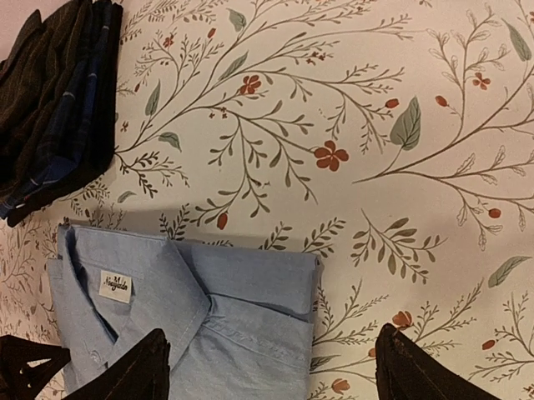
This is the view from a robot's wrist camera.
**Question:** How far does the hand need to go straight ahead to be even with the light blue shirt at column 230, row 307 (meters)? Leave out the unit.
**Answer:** 0.059

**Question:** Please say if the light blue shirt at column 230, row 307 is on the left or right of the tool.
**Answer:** left

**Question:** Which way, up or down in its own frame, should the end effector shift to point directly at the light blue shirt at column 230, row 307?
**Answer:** down

